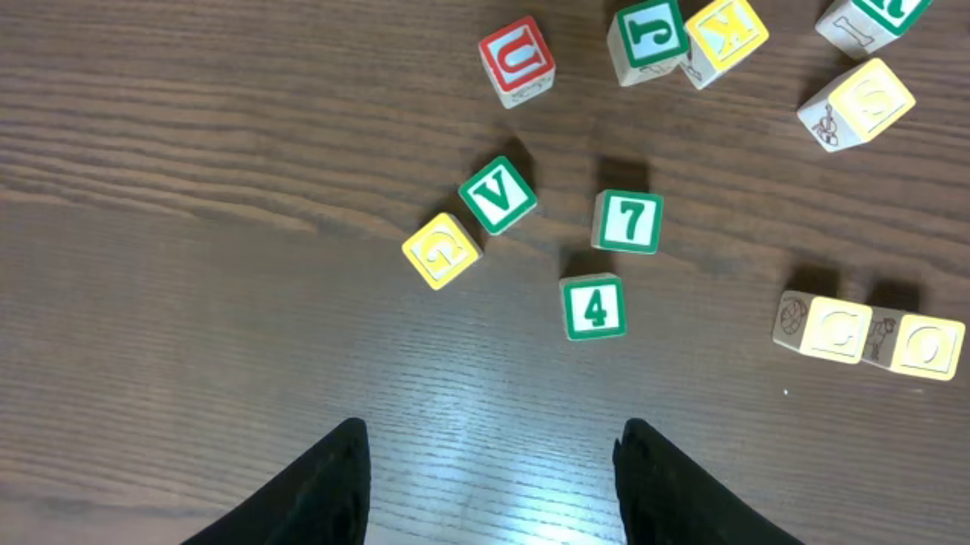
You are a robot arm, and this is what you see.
You're looking through the wrist camera. How would you move to aim straight at the yellow block at (870, 99)?
Adjust 7.3 inches to the right and 1.7 inches up.
How far should the end effector advance along its axis to be level with the yellow block at (870, 99)?
Around 7.0 inches forward.
How much reach is still needed along the approach axis to get level with the wooden block at (443, 250)?
Around 6.5 inches forward.
